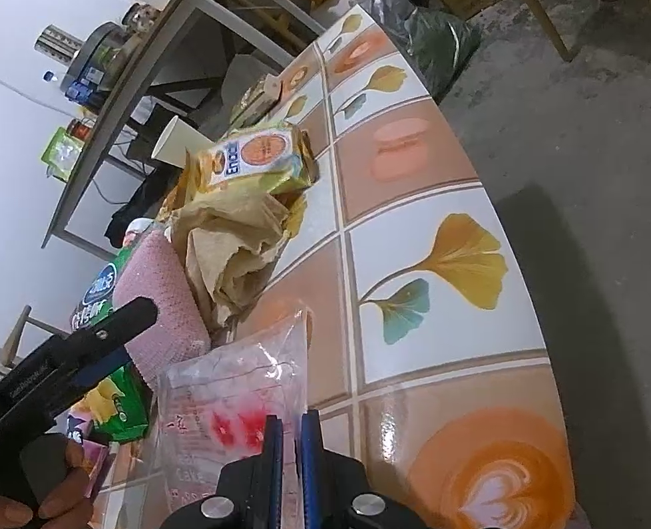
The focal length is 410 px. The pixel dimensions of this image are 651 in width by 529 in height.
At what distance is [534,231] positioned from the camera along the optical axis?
2.261 ft

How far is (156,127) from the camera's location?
1996mm

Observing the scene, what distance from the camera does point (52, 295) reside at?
1.78 m

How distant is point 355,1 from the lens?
139.3 centimetres

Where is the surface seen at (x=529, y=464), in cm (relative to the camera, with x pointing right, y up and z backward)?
(7.0, -6.3, -11.2)

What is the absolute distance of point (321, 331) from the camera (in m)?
0.19

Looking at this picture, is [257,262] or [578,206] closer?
[257,262]

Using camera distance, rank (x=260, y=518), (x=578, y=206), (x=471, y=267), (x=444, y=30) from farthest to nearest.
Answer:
(x=444, y=30) → (x=578, y=206) → (x=471, y=267) → (x=260, y=518)

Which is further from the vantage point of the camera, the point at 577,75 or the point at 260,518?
the point at 577,75

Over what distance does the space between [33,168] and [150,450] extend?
2.50 m

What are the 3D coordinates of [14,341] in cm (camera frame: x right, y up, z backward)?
(-128.0, -27.1, -131.0)

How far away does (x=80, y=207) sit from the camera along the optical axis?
175.3cm

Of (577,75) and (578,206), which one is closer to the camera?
(578,206)

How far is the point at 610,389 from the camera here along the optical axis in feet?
1.49

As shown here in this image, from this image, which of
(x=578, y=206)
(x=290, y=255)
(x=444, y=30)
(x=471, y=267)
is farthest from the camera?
(x=444, y=30)

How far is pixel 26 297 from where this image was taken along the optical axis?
1695mm

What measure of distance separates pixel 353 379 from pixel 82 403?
390 mm

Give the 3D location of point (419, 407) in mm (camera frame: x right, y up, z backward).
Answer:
(34, -50, -136)

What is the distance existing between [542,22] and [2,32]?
9.553ft

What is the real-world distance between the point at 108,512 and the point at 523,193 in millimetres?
841

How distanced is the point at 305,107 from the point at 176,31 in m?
0.73

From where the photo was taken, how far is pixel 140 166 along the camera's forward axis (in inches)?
76.63

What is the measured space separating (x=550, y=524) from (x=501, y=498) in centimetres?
2.1
